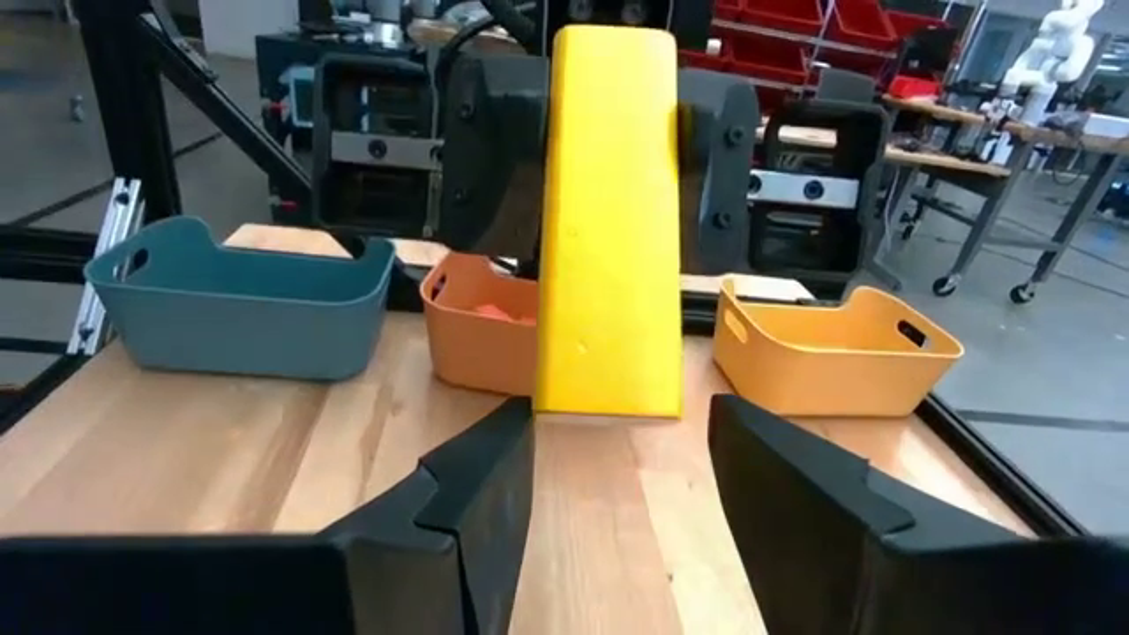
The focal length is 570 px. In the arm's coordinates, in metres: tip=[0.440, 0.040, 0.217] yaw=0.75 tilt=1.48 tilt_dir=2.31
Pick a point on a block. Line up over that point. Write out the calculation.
Block: pixel (611, 221)
Spot straight below the gripper: (622, 417)
Offset right in the image ~ -0.006 m
Offset up in the image ~ 0.020 m
Image right, in the arm's axes = (cos(yaw), sin(yaw)) = (cos(0.75), sin(0.75)) = (0.732, 0.682)
Image up, in the arm's axes = (-sin(yaw), cos(yaw)) = (-0.682, 0.732)
Move = offset right * image right + offset up * image up = -0.006 * (0.732, 0.682) + 0.020 * (-0.682, 0.732) = (-0.018, 0.011) m
Goal = tip + move = (0.440, 0.040) + (-0.018, 0.011) = (0.422, 0.051) m
Distance to move = sqrt((-0.018)**2 + 0.011**2) = 0.021 m
Lined up to begin with (within 0.02 m)? 0.021 >= 0.02, so no
